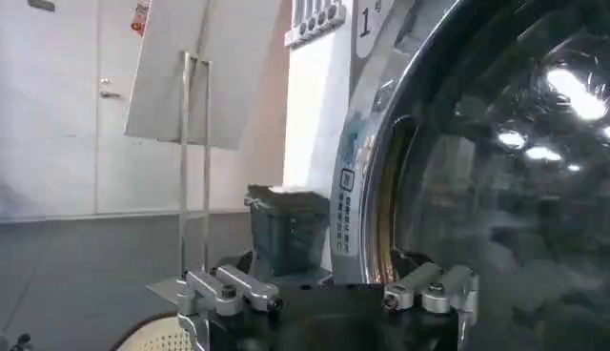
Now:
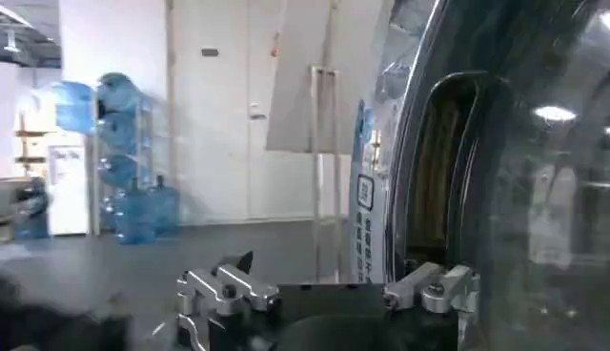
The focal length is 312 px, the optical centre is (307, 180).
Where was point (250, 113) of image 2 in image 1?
[100, 90]
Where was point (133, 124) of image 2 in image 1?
out of view
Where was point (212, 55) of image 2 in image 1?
[45, 9]
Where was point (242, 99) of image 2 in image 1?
[91, 72]
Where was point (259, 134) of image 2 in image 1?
[113, 117]
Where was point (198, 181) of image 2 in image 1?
[21, 167]
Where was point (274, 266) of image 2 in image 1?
[130, 265]
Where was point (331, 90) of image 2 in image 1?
[204, 80]
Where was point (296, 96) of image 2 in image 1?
[166, 81]
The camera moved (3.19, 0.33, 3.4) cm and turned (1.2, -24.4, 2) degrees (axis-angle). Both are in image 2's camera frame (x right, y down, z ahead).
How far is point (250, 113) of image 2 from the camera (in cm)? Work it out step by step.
Match in image 1: (100, 90)
Lens distortion: small
With the camera's turn undone = (100, 90) rotated by (-1.2, 24.4, -2) degrees = (255, 115)
Parallax in x = 255 - 250 = 5 px, too small to triangulate
Estimated depth ~ 318.8 cm
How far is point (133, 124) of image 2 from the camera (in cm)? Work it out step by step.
Match in image 1: out of view, so can't triangulate
Estimated depth ~ 276.0 cm
